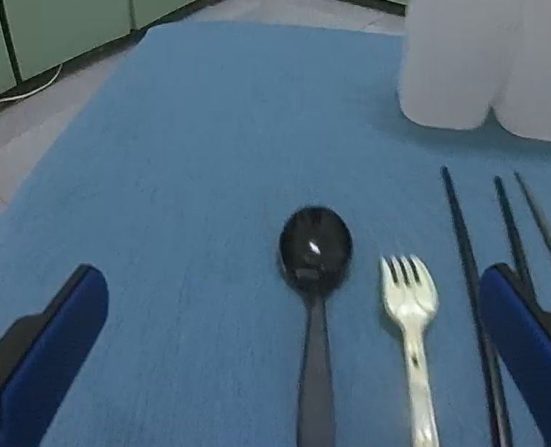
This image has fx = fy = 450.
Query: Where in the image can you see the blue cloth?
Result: x=204, y=120
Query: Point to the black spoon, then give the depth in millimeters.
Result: x=315, y=325, 183 millimetres
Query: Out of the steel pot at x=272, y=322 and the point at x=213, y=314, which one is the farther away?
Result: not in view
